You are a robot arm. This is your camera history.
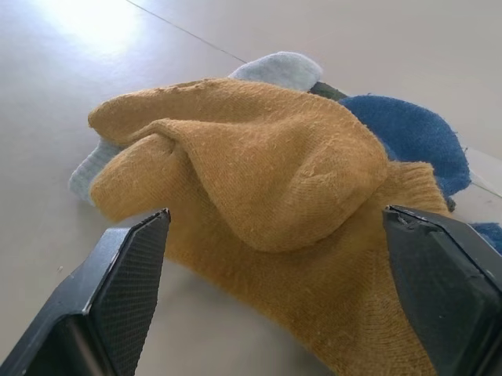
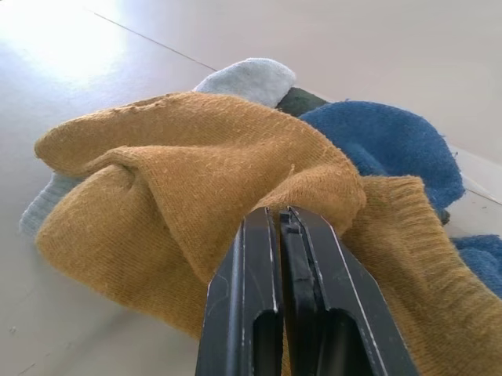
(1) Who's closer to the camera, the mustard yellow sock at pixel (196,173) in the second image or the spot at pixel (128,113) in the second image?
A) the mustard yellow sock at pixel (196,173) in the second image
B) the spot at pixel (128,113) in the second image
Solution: A
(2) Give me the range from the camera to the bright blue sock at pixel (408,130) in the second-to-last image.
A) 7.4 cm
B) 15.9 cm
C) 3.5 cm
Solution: B
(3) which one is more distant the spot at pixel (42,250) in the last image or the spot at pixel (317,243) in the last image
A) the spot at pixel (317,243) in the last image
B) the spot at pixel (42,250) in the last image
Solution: B
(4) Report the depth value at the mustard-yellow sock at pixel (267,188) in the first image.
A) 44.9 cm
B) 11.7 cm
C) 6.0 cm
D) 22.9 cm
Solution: B
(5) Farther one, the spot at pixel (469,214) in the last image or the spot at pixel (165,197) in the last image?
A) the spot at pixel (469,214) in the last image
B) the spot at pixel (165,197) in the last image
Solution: A
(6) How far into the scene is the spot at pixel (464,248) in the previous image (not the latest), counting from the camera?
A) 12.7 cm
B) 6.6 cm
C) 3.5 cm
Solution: B
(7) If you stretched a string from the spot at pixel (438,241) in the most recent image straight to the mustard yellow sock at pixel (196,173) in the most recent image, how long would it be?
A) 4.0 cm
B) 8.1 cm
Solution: B
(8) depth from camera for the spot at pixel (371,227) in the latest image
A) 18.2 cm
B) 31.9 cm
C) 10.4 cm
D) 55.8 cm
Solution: C
